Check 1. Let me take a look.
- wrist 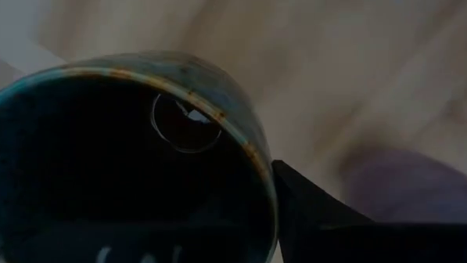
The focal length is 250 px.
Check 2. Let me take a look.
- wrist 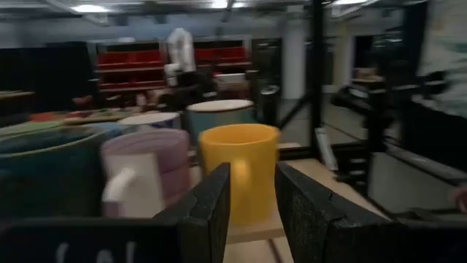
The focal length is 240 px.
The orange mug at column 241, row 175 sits 22 centimetres from the camera.
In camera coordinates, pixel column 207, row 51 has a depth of 375 centimetres.
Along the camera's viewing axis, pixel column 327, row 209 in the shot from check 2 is 6 centimetres out.
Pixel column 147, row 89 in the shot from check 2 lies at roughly 336 centimetres from the camera.
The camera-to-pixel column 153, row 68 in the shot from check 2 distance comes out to 371 centimetres.
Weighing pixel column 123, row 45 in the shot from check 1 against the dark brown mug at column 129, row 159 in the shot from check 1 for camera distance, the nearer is the dark brown mug at column 129, row 159 in the shot from check 1.
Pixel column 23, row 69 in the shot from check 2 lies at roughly 385 centimetres from the camera.
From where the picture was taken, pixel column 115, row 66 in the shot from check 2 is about 378 centimetres away.
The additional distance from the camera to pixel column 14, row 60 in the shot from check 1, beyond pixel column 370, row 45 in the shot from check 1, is 3 centimetres.
